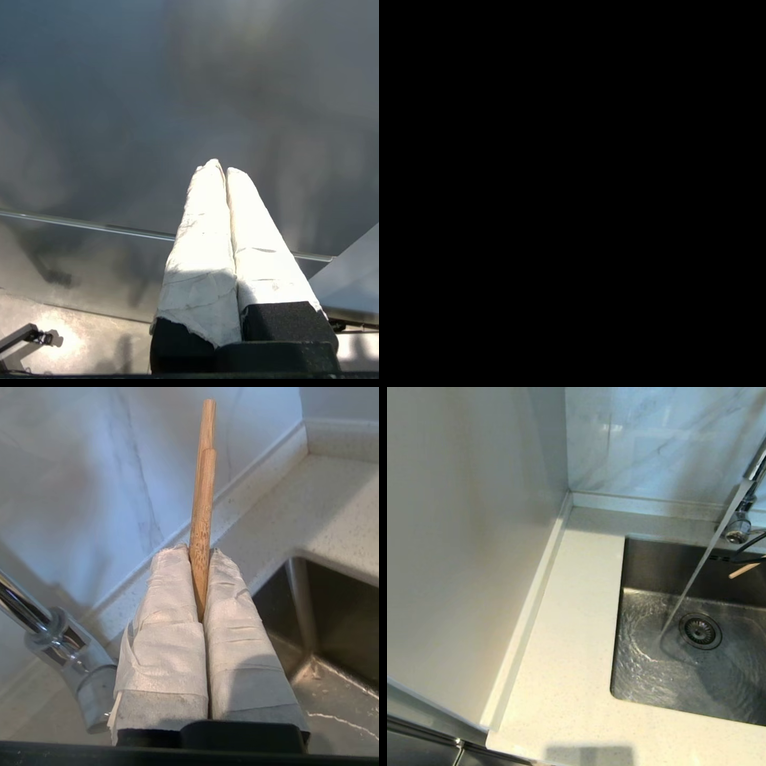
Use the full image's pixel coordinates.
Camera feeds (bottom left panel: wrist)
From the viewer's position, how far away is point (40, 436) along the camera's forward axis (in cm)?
28.2

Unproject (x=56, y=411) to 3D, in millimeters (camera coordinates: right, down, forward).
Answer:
(-115, -142, 283)

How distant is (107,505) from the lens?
35.0 cm

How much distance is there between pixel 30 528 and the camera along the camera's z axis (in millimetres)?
305

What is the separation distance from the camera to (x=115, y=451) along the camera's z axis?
0.332 metres

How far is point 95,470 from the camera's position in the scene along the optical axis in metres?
0.327

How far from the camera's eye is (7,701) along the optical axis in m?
0.346

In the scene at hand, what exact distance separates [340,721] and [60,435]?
0.488 m

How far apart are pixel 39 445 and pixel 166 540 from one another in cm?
18.3

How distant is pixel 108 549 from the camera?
371 mm

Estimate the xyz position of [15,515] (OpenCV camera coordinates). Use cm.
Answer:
(-15.6, -5.5, 29.3)

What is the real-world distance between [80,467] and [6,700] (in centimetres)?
25.5

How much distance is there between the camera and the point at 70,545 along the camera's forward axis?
0.339 metres

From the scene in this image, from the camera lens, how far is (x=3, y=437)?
10.38 inches

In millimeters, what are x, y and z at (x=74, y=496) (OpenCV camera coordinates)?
(-112, -78, 322)

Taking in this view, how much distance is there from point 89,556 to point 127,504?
0.230 feet

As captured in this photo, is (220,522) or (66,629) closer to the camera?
(66,629)

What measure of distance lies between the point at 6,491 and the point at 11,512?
19 mm

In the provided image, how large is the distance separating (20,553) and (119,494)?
4.58 inches

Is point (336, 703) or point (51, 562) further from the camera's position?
point (336, 703)

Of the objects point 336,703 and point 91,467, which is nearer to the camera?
point 91,467
